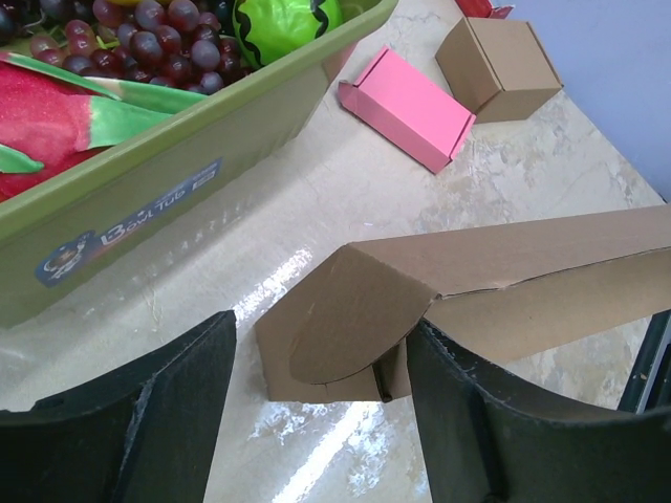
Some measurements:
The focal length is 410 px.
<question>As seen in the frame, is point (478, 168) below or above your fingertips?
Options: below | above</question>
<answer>above</answer>
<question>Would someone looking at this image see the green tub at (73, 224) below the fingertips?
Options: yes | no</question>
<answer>no</answer>
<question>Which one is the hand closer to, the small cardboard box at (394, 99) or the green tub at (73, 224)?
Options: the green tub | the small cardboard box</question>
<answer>the green tub</answer>
